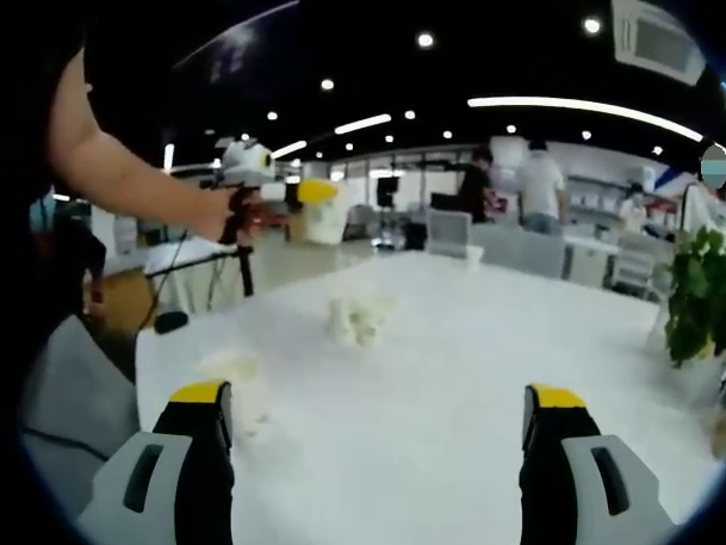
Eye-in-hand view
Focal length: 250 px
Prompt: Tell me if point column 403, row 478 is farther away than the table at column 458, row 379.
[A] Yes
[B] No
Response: B

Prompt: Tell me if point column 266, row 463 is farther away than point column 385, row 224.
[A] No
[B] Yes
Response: A

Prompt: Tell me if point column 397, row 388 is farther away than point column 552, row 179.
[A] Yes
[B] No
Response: B

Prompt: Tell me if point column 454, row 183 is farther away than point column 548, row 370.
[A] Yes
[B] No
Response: A

